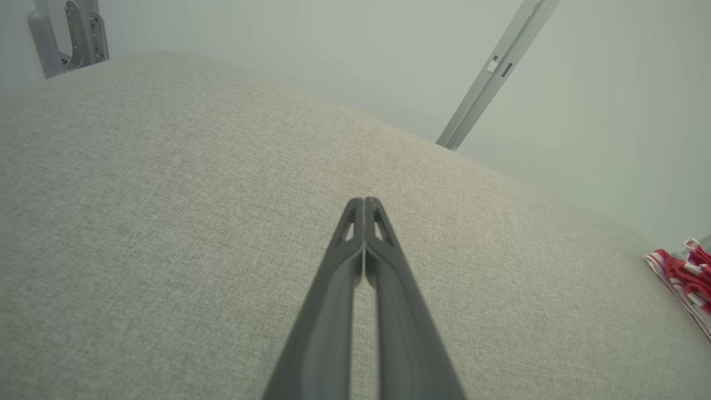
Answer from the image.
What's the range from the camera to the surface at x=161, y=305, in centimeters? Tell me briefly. Looking through the camera, the surface at x=161, y=305 is about 14.1 centimeters away.
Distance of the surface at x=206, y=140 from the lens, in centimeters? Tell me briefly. The estimated depth of the surface at x=206, y=140 from the camera is 24.0 centimeters.
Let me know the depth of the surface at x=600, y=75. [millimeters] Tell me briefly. The surface at x=600, y=75 has a depth from the camera of 622 millimeters.
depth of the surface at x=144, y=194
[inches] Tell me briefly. The estimated depth of the surface at x=144, y=194 from the camera is 7.2 inches.
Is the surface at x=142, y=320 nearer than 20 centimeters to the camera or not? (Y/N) Y
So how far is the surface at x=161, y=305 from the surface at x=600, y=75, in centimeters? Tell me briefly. The distance of the surface at x=161, y=305 from the surface at x=600, y=75 is about 91.1 centimeters.
